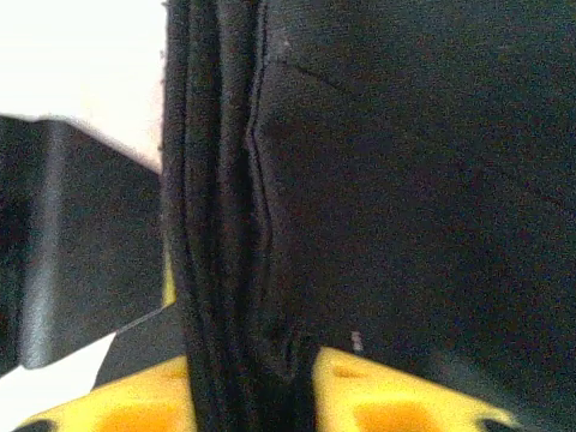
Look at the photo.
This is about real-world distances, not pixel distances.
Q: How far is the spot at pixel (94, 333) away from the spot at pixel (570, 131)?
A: Somewhere around 5.4 inches.
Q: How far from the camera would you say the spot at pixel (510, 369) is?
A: Around 5.4 inches.
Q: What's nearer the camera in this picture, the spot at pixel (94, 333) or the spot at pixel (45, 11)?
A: The nearer one is the spot at pixel (94, 333).
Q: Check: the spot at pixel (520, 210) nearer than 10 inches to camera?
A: Yes
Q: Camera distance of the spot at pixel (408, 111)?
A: Its depth is about 5.7 inches.
